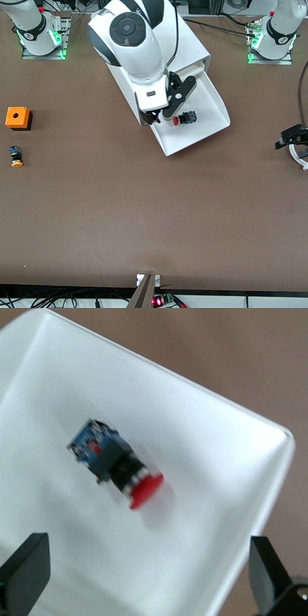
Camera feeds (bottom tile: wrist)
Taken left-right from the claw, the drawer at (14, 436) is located 14.3 cm left.
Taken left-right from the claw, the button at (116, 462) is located 3.7 cm left.
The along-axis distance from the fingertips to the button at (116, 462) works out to 12.3 cm.
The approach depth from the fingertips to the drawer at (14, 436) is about 17.1 cm.
